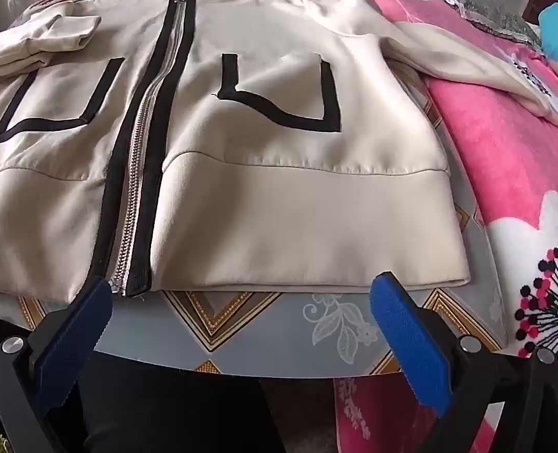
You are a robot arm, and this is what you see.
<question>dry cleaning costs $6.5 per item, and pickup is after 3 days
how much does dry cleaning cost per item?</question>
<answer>it costs $6.5 per item.</answer>
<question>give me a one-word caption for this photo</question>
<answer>laundry</answer>
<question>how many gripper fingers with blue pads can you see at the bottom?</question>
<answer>there are two gripper fingers with blue pads.</answer>
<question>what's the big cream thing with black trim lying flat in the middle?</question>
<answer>it's a zip-up jacket.</answer>
<question>Which is the more faraway one, the cream zip-up jacket located at 190,138 or point 211,88? Format: JSON</question>
<answer>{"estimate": "point 211,88"}</answer>
